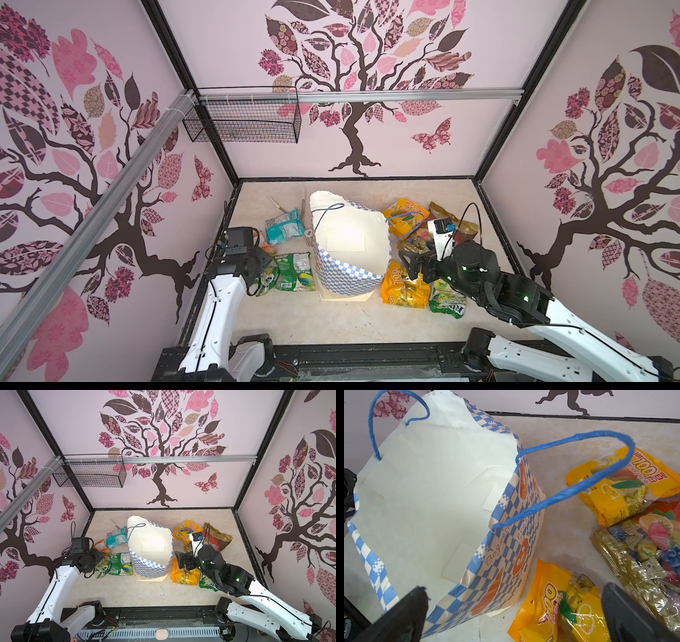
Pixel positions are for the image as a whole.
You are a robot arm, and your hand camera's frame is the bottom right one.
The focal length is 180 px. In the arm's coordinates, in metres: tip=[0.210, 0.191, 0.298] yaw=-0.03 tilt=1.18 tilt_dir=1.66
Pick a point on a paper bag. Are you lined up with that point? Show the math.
Paper bag: at (509, 510)
Spot straight below the gripper: (553, 629)
Error right in the picture: about -0.013 m
Error up in the picture: about 0.076 m
Picture right, in the arm's axes = (cos(yaw), sin(yaw)) = (cos(-0.03), sin(-0.03)) = (1.000, -0.030)
Picture up, in the arm's axes = (-sin(yaw), cos(yaw)) = (0.030, 1.000)
Move = error right * picture right + error up * picture up = -0.013 * (1.000, -0.030) + 0.076 * (0.030, 1.000) = (-0.011, 0.076) m
New position = tip + move = (0.210, 0.191) + (-0.011, 0.076) = (0.199, 0.267) m
Length of the move = sqrt((-0.011)^2 + 0.076^2) = 0.077 m
Lined up (within 0.02 m)? 0.077 >= 0.02, so no
